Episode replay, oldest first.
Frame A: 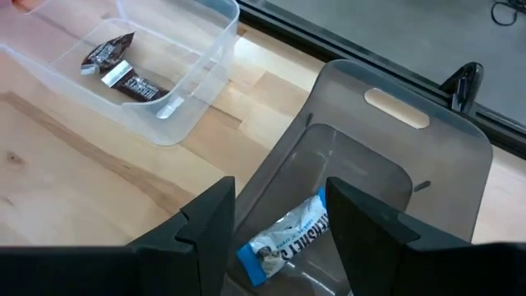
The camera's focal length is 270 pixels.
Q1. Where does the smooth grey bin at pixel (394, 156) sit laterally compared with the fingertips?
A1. right 119mm

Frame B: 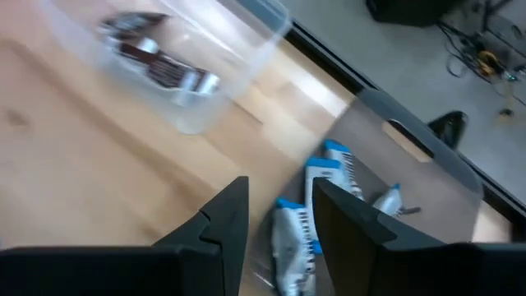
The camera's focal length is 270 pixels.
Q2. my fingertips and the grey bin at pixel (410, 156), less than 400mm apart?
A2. yes

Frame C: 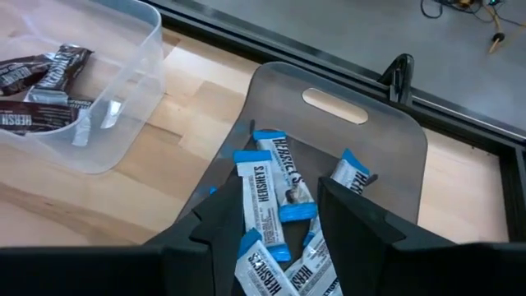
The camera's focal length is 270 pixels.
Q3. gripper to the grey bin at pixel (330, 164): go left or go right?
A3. right

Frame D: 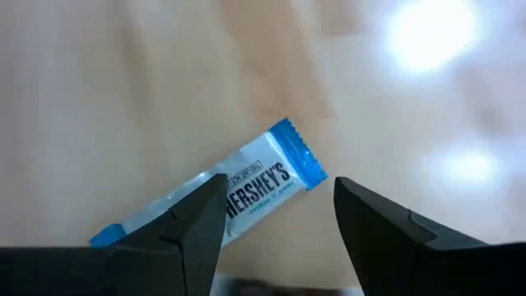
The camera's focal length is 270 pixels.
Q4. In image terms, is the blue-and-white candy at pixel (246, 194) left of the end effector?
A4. yes

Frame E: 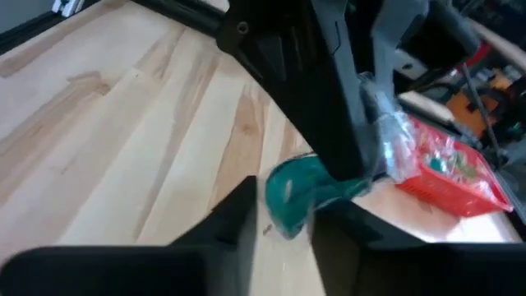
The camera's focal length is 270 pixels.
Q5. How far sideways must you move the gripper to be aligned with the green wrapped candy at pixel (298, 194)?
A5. right 2mm

